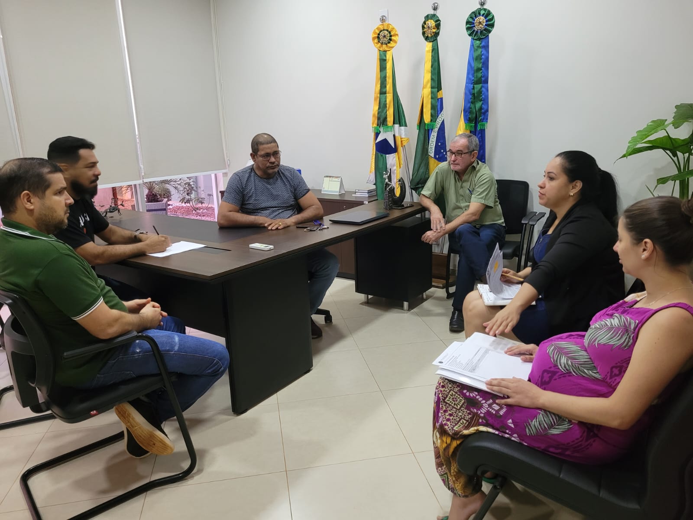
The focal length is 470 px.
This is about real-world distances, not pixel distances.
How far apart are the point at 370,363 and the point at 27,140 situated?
331 cm

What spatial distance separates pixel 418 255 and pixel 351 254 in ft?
2.68

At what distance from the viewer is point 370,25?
4.09 m

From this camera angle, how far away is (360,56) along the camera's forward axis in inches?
165

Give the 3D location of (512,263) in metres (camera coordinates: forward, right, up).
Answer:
(3.79, 1.33, -0.03)

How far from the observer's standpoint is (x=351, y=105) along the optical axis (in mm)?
4355

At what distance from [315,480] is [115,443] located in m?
0.93

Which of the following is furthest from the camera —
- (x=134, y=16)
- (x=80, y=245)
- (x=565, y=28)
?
(x=134, y=16)

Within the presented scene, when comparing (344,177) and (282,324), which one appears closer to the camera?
(282,324)

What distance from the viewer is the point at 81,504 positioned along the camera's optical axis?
1.72m

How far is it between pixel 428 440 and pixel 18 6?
431 cm

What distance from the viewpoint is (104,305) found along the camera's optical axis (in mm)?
1531

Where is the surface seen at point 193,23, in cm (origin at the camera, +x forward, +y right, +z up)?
(489, -158, 244)

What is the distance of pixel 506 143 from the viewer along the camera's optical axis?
12.0 feet

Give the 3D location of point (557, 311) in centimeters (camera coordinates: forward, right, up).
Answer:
(184, 82, -20)

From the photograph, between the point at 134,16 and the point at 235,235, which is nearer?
the point at 235,235

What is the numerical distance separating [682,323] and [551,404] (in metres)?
0.36

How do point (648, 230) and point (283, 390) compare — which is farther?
point (283, 390)

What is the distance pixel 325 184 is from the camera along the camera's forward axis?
441 cm

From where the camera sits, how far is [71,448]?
2.05 meters

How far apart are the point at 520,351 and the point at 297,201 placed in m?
2.05

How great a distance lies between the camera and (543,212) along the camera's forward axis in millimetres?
3379

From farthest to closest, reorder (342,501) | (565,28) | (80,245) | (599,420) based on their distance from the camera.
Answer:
(565,28), (80,245), (342,501), (599,420)
